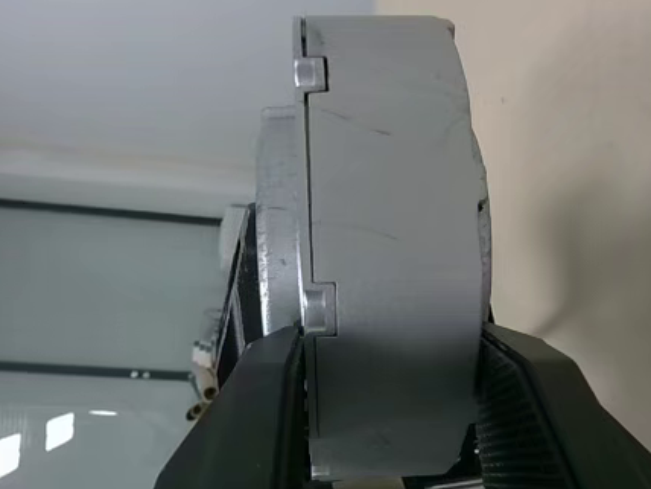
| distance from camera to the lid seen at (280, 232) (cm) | 10 |
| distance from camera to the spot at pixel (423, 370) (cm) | 9 |
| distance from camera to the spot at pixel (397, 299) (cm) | 9 |
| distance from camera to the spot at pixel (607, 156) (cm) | 23 |
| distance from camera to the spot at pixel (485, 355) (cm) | 9 |
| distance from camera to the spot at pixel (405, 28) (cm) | 11 |
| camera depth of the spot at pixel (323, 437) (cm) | 9 |
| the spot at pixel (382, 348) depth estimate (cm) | 9 |
